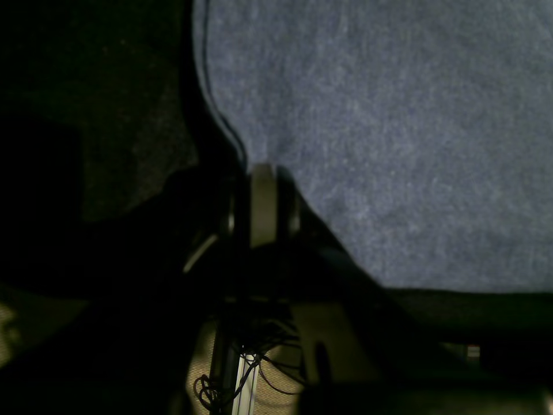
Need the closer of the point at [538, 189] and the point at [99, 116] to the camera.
The point at [99, 116] is closer to the camera.
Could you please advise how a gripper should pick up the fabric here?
Pinch an edge gently and lift slowly.
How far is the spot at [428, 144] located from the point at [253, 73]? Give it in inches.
Just about 3 inches.
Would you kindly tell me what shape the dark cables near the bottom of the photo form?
They are thin and curved, forming loose, tangled loops.
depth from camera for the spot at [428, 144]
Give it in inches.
The depth is 6 inches.
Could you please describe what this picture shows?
It is a dim close-up view of a blue-grey piece of fabric lying on a dark surface, with dark gripper parts in front of it and some thin tangled cables visible below.
